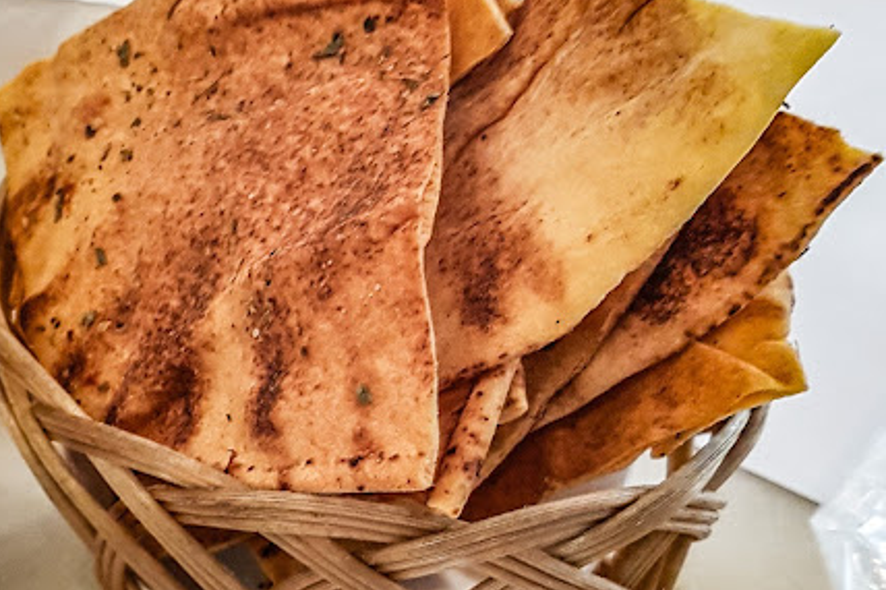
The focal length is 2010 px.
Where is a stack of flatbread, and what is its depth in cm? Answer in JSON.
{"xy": [406, 185], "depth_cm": 37.9}
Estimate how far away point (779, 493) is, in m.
0.464
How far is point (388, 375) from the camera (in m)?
0.366
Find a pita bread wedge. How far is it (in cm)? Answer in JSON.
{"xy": [243, 220], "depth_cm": 39.8}
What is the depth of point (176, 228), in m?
0.407
